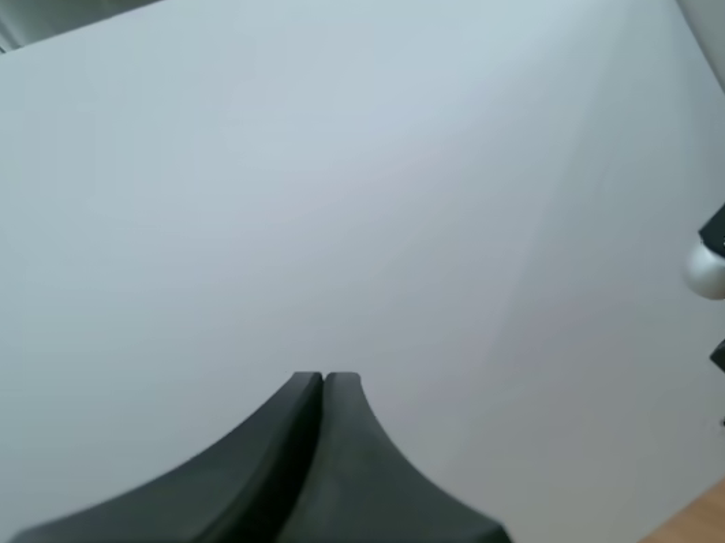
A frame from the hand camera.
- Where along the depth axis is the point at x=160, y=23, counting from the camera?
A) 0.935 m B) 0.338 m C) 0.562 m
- C) 0.562 m
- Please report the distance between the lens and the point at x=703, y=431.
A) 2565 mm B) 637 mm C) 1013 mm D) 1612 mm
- B) 637 mm
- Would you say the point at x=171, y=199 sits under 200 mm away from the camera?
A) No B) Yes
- A) No
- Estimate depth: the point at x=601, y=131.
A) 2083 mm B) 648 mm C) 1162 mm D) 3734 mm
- B) 648 mm
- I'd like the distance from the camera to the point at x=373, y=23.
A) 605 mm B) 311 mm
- A) 605 mm
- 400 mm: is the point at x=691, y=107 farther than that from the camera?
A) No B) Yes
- B) Yes
